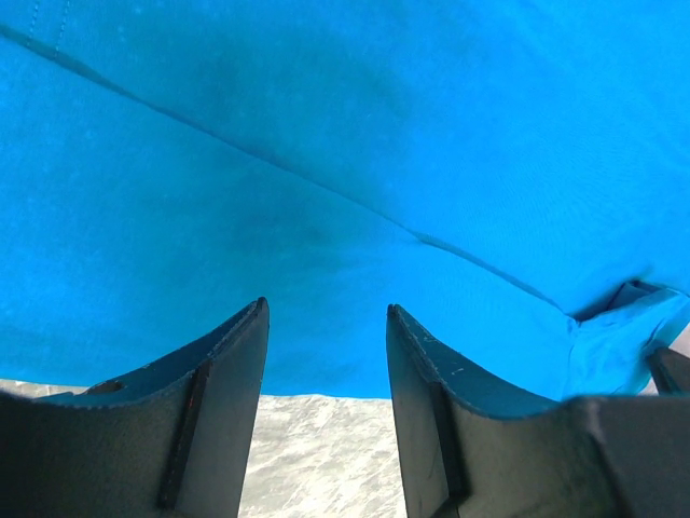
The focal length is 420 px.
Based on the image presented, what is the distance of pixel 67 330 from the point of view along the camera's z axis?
0.169 meters

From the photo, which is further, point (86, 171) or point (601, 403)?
point (86, 171)

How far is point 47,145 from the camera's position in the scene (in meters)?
0.136

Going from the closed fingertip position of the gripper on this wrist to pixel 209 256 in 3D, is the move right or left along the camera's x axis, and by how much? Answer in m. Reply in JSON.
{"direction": "left", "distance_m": 0.051}

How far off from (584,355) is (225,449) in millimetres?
362

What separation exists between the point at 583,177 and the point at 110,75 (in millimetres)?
257

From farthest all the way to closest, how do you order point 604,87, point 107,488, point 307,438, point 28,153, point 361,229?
point 307,438 > point 604,87 > point 361,229 > point 28,153 > point 107,488

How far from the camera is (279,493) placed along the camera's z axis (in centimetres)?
29.3

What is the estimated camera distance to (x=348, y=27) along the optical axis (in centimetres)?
15.7

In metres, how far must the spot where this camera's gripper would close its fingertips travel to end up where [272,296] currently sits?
0.062

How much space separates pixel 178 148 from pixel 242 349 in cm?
8.4

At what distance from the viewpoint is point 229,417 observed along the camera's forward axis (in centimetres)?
10.1

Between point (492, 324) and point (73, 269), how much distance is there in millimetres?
251

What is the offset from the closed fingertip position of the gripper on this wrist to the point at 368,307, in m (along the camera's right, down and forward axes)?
(0.020, 0.008, 0.087)

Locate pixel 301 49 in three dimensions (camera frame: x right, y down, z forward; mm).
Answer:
(-16, -78, 154)

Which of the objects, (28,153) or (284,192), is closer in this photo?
(28,153)

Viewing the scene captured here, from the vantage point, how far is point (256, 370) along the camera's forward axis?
13.0cm

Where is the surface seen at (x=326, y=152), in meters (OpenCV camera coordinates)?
(-0.007, -0.046, 0.179)

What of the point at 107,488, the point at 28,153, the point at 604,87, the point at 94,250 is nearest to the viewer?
the point at 107,488

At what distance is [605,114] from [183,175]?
0.232m

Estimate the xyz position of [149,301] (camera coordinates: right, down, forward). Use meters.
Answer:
(-0.082, 0.017, 0.178)

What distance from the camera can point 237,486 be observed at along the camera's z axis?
0.365ft

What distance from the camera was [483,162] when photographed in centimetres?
21.9

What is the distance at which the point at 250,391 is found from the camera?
0.122 metres

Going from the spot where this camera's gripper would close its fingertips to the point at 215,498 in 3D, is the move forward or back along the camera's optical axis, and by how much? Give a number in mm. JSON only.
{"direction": "back", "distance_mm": 57}

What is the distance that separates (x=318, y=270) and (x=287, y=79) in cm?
8.9

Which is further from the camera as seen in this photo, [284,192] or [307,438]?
[307,438]
